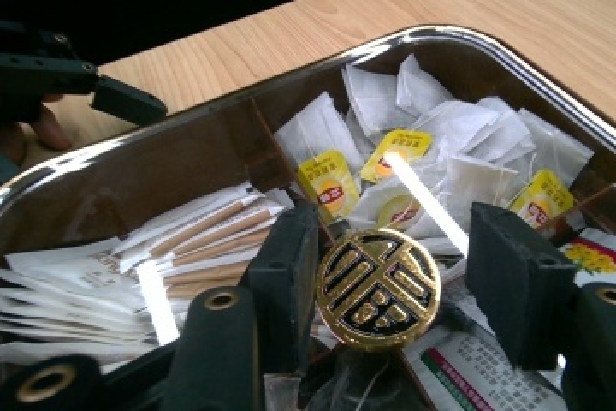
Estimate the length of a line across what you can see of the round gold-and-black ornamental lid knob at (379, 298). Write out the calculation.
Real size ≈ 3.0 cm
Endpoints: (379, 230), (379, 350)
Size in the image = 350 − 230 = 120 px
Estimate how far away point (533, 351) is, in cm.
7.5
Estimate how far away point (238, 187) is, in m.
0.183
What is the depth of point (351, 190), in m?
0.173
